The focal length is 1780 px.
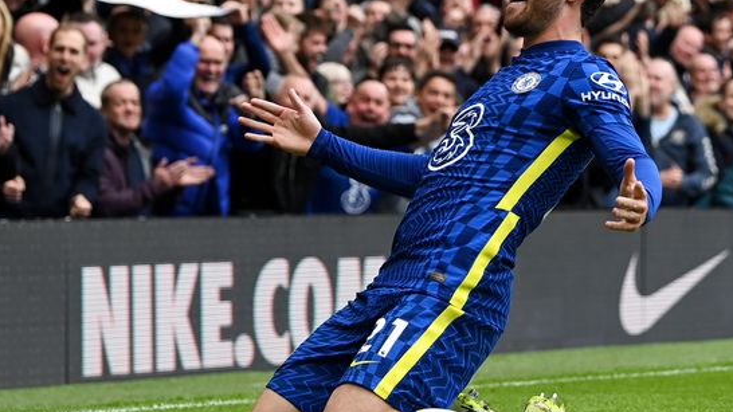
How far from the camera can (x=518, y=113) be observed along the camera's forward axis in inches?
261

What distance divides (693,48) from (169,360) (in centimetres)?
732

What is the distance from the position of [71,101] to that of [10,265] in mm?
1195

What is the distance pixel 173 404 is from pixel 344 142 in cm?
317

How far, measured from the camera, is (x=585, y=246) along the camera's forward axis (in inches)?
552

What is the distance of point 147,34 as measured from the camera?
12.8m

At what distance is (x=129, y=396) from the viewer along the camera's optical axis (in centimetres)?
1033

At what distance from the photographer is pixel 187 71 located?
11784 mm

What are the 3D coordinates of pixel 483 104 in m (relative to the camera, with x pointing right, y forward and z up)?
(0.45, 6.76, 0.39)

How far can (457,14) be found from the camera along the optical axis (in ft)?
52.0

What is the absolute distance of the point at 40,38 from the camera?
1208 centimetres

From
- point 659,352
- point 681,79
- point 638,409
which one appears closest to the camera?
point 638,409

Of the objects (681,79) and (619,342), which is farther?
(681,79)

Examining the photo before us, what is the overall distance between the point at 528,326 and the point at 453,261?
23.1ft

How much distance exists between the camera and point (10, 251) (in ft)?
35.1

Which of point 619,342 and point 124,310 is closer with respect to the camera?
point 124,310

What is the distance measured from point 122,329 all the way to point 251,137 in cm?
456

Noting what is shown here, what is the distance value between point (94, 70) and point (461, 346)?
19.9ft

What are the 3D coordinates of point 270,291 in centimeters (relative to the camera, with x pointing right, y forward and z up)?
(-65, 1202, -58)

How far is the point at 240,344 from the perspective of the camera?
11.8 m

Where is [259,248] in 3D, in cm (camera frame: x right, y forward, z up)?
(-72, 1199, -29)

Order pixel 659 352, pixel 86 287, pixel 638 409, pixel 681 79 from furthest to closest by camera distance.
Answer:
pixel 681 79 > pixel 659 352 > pixel 86 287 > pixel 638 409

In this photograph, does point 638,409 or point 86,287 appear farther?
point 86,287
